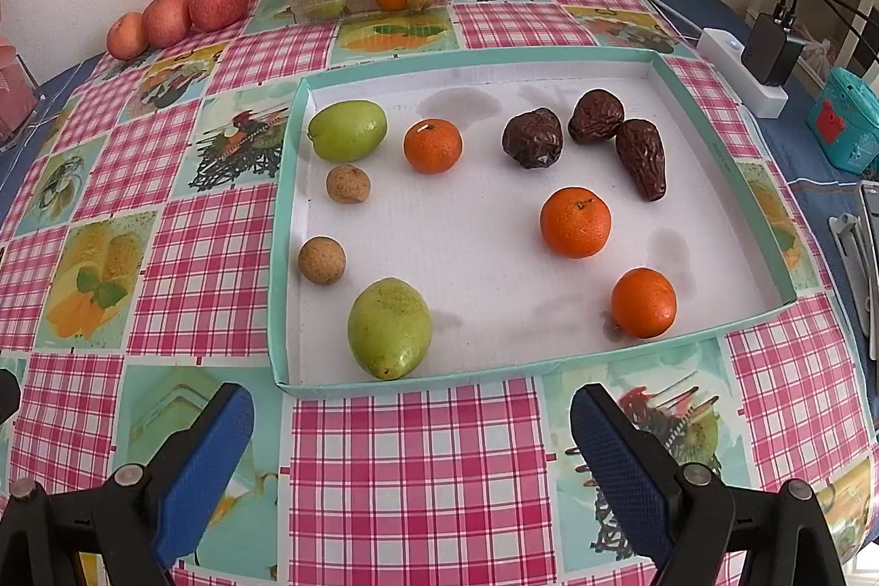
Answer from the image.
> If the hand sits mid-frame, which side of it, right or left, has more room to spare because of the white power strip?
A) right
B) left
B) left
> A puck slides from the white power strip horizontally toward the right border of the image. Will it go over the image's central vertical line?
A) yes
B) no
B) no
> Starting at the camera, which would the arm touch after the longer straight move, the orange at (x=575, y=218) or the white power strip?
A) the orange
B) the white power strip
B) the white power strip
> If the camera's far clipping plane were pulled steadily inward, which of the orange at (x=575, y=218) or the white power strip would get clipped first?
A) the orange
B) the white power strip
B) the white power strip
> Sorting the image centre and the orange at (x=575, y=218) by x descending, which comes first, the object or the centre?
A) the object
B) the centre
A) the object
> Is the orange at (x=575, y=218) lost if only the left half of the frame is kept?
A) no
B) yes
B) yes
